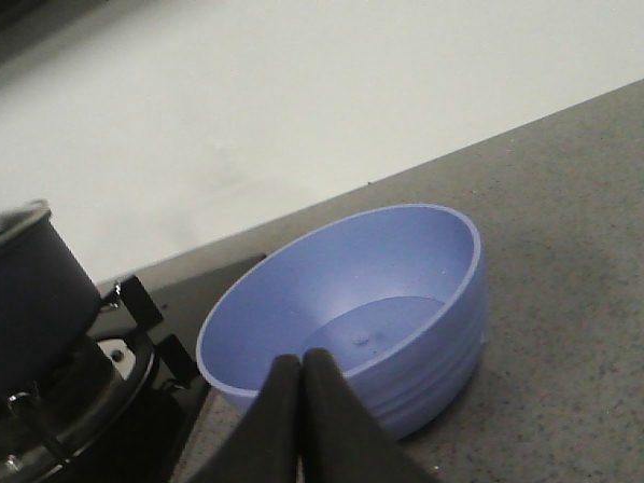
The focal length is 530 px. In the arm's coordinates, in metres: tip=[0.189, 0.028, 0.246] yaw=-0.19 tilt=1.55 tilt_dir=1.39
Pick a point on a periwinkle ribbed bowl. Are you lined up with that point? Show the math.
Periwinkle ribbed bowl: at (381, 288)
Where the gripper would land if lowered straight down: below the picture
Error right in the picture: about 0.013 m
Error up in the picture: about 0.199 m
Picture right, in the arm's axes = (cos(yaw), sin(yaw)) = (cos(-0.19), sin(-0.19)) = (0.982, -0.189)
Picture up, in the arm's axes = (-sin(yaw), cos(yaw)) = (0.189, 0.982)
Move = error right * picture right + error up * picture up = 0.013 * (0.982, -0.189) + 0.199 * (0.189, 0.982) = (0.050, 0.193) m
Target = tip + move = (0.189, 0.028) + (0.050, 0.193) = (0.239, 0.221) m
Distance to move = sqrt(0.050^2 + 0.193^2) = 0.199 m
Lined up (within 0.02 m)? 0.199 >= 0.02, so no
